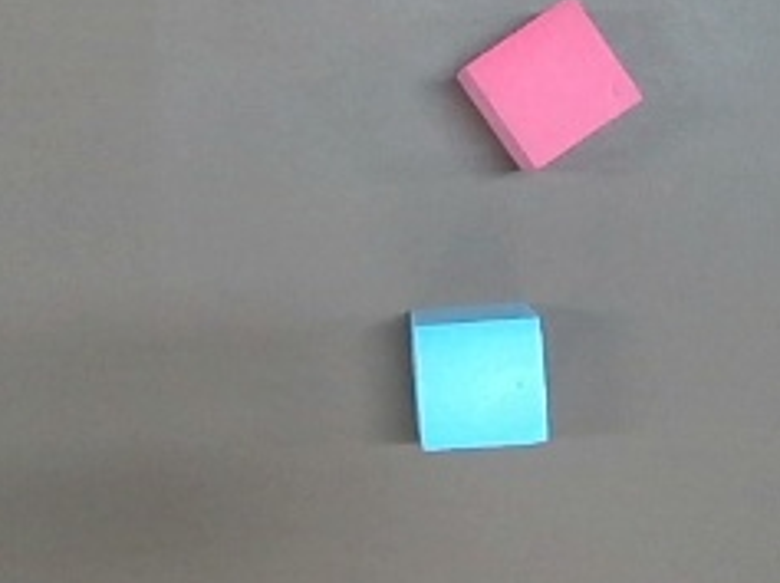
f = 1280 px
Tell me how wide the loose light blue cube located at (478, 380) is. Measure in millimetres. 63 mm
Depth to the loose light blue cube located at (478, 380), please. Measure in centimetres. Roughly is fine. 60 cm
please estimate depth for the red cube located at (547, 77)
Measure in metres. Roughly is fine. 0.59 m
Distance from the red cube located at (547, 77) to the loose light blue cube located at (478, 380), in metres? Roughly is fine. 0.14 m
